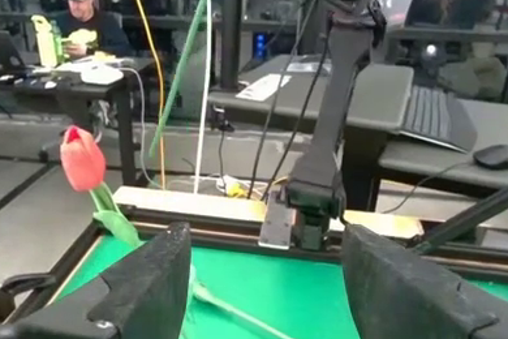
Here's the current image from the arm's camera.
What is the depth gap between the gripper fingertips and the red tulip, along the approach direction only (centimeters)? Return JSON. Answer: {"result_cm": 18.7}
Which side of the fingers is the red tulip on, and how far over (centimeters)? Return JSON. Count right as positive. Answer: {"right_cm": -11.8}
